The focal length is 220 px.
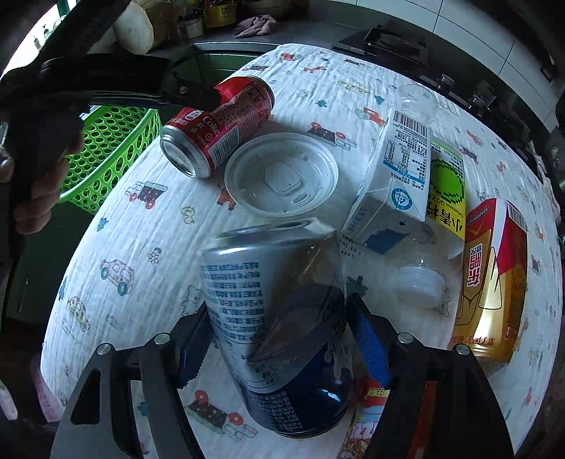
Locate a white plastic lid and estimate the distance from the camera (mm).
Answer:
(283,173), 193 mm

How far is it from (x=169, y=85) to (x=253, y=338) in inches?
5.02

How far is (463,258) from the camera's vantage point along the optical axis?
0.498ft

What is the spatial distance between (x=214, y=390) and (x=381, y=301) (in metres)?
0.144

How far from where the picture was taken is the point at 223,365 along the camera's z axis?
13.6 cm

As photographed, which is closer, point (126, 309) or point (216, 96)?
point (216, 96)

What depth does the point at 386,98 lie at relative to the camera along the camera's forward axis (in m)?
0.257

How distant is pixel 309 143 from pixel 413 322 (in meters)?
0.185

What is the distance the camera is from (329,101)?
244 mm

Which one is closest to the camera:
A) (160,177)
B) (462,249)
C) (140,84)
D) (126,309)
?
(140,84)

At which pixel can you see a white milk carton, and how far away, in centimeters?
(399, 170), 12.1 centimeters

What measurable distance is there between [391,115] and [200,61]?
0.722 m

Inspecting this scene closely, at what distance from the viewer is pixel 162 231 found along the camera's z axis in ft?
0.576

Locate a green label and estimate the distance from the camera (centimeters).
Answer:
(445,187), 13.8 centimeters

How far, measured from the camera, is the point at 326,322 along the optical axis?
0.272 feet

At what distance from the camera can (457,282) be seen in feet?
0.501

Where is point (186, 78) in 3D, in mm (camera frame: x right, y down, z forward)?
(-320, -542, 525)

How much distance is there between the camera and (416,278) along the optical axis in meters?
0.122

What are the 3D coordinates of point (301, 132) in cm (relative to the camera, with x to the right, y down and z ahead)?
(2.2, -11.8, 21.7)
